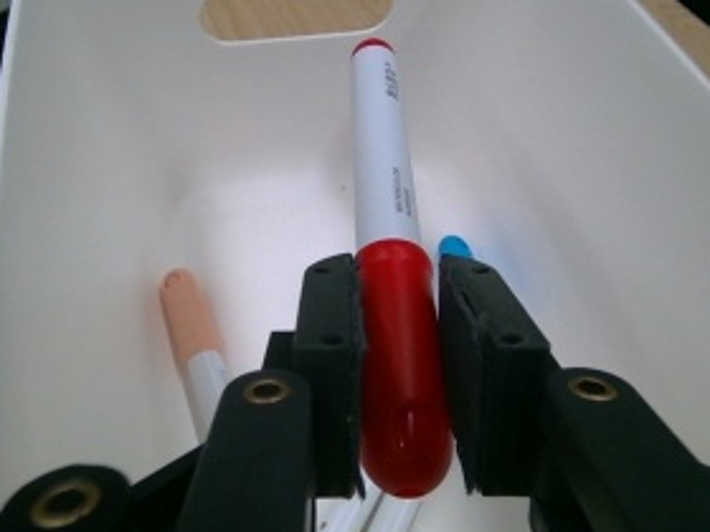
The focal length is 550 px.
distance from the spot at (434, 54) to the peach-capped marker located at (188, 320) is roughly 16.5 cm
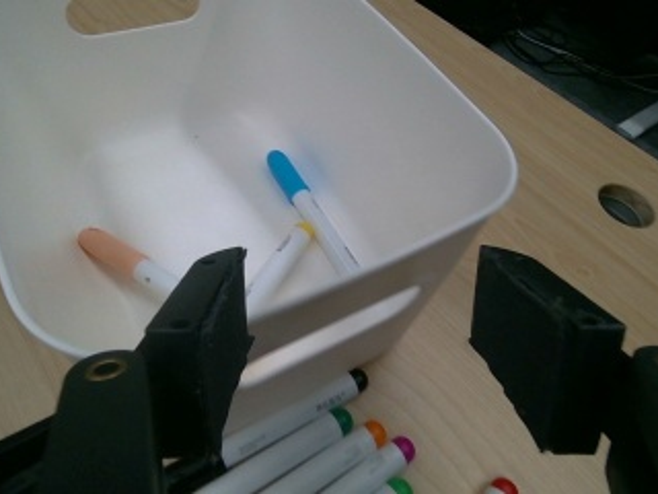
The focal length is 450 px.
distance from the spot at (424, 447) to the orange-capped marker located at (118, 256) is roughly 21.0 cm
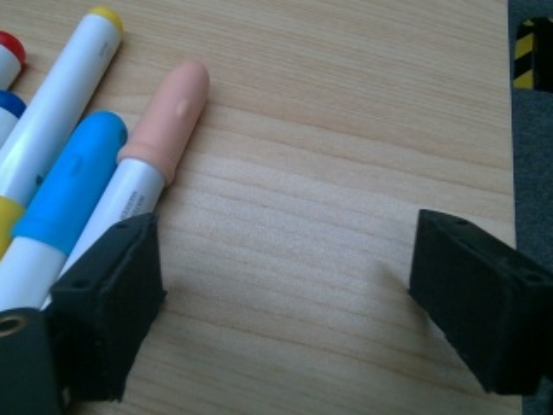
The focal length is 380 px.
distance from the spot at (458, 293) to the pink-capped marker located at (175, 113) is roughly 9.3 cm
